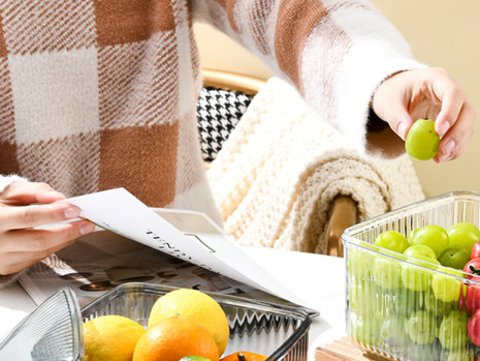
Query: What's the depth of the lemon at (194, 311) in this frame in cm?
Result: 103.2
Query: Depth check: which is nearer the camera, the white paper card at (174, 240) or the orange at (172, 344)?
Result: orange
